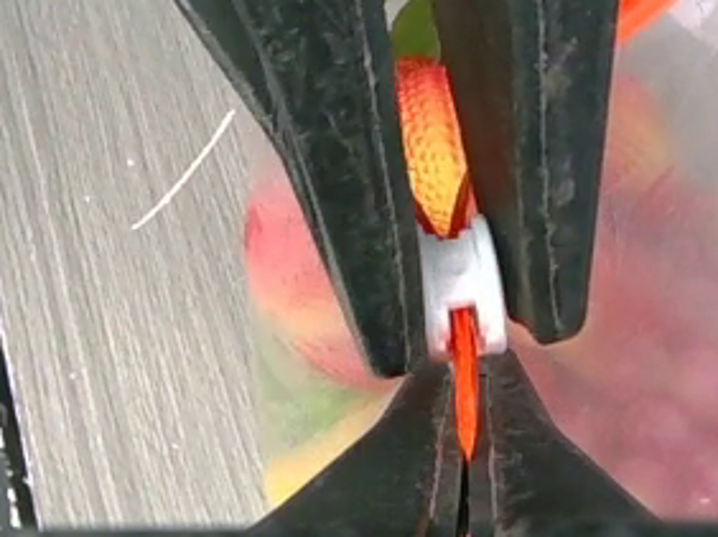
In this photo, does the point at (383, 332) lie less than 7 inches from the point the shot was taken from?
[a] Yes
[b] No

a

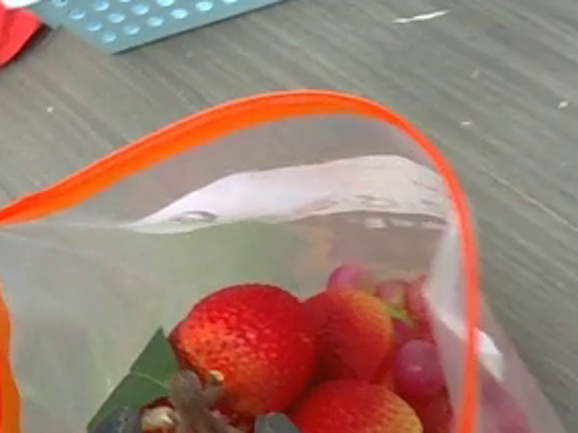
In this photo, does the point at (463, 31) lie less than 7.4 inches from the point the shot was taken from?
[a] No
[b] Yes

a

